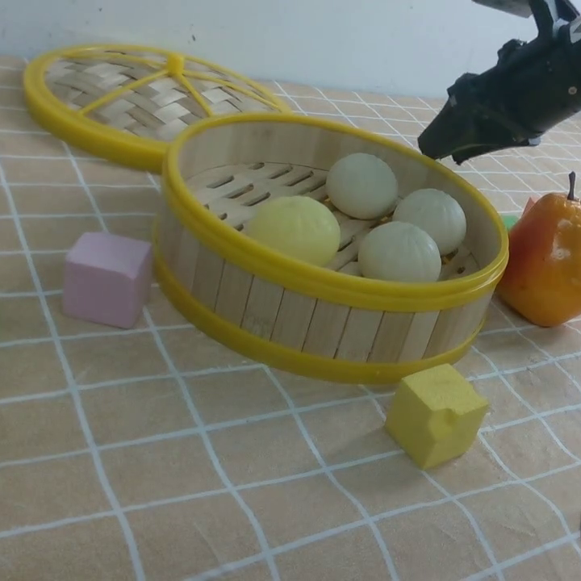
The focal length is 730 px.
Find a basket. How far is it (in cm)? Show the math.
Location: (342, 328)
Opposite edges: (165, 199), (489, 303)
Apparent size = sqrt((489 - 165)^2 + (303 - 199)^2) = 340 px
Real size ≈ 19.5 cm
Distance = focal length * real size / apparent size = 730 * 19.5 / 340 = 41.9 cm
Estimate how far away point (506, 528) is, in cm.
34.7
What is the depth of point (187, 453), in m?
0.33
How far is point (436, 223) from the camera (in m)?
0.48
